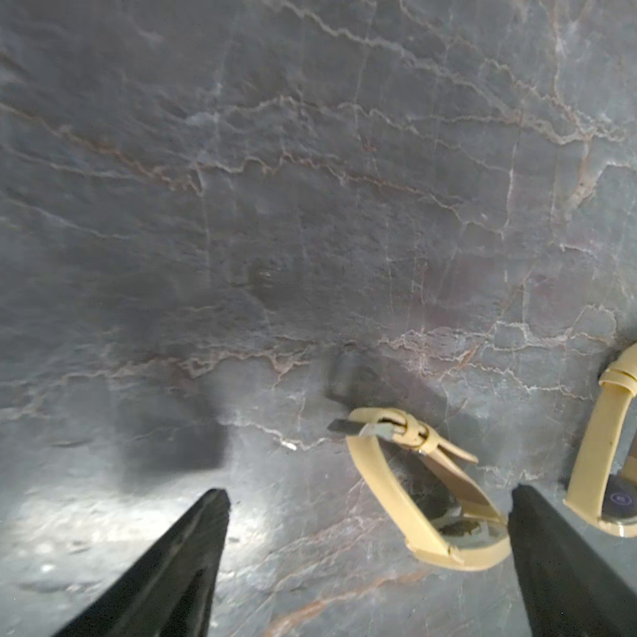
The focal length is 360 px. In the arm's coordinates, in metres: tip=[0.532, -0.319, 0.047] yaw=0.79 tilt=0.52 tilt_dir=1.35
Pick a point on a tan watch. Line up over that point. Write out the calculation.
Tan watch: at (616, 502)
Spot straight below the gripper: (330, 451)
Gap right in the picture ~ 0.131 m
Gap up in the picture ~ -0.049 m
Picture right, in the arm's axes = (cos(yaw), sin(yaw)) = (cos(0.79), sin(0.79)) = (0.704, 0.710)
Picture up, in the arm's axes = (-sin(yaw), cos(yaw)) = (-0.710, 0.704)
Move = gap right * picture right + gap up * picture up = 0.131 * (0.704, 0.710) + (-0.049) * (-0.710, 0.704) = (0.127, 0.059) m
Goal = tip + move = (0.532, -0.319) + (0.127, 0.059) = (0.659, -0.260) m
Distance to move = sqrt(0.127**2 + 0.059**2) = 0.140 m
Lined up before moving (within 0.02 m)? 0.140 >= 0.02, so no
